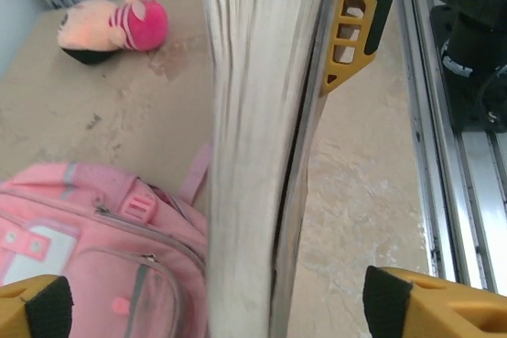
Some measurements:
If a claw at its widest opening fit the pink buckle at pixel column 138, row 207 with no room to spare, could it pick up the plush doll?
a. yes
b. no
b

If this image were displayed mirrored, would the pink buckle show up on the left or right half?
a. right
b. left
a

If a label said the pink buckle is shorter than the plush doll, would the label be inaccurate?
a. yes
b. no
b

